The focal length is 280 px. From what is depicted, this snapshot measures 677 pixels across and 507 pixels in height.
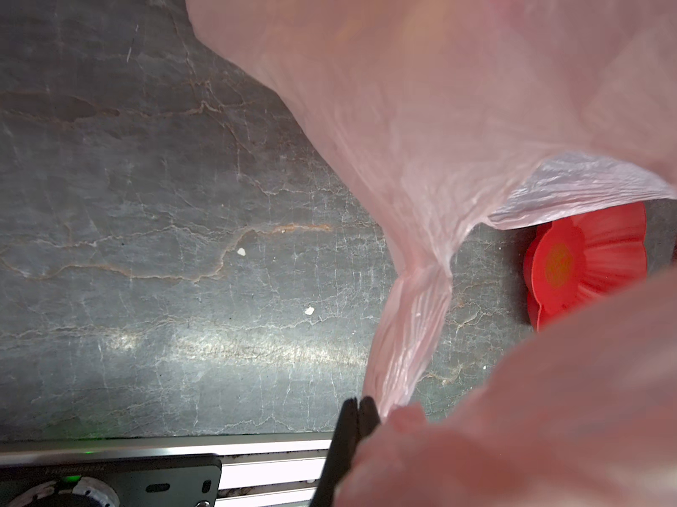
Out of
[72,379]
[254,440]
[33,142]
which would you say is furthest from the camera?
[254,440]

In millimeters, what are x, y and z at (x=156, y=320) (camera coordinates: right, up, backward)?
(-141, -49, -234)

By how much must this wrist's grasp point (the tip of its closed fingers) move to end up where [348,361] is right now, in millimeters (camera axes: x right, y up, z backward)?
(5, -54, -201)

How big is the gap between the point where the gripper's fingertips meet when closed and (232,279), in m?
0.184

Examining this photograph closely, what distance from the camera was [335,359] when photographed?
0.952ft

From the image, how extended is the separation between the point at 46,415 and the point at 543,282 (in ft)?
1.740

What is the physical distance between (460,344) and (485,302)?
0.196 feet

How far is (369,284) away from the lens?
0.967 feet

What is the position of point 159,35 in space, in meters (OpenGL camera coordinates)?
(-0.129, 0.148, -0.215)

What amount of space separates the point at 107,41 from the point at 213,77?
0.215 ft

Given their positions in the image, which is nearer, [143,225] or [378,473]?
[378,473]

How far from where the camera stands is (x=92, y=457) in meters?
0.222

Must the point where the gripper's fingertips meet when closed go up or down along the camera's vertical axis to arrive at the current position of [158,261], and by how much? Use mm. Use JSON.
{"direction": "up", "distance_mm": 44}

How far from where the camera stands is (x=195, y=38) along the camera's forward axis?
22.2 centimetres

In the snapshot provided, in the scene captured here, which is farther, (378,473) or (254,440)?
(254,440)

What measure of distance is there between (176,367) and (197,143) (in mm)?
168

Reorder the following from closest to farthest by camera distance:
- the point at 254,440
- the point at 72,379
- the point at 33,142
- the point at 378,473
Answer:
the point at 378,473 < the point at 33,142 < the point at 72,379 < the point at 254,440

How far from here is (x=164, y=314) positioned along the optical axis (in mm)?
235

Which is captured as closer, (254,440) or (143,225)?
(143,225)

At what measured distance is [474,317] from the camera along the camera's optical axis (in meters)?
0.352

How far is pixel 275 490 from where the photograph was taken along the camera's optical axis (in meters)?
0.283

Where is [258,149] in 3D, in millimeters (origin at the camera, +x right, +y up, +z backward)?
(-66, 82, -245)

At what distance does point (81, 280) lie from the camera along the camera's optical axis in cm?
21.6

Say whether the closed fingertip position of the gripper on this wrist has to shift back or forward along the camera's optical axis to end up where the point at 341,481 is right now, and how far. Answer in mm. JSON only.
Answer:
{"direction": "back", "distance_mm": 32}

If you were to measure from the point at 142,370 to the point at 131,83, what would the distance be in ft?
0.654

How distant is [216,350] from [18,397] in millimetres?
123

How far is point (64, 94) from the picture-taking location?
20.2cm
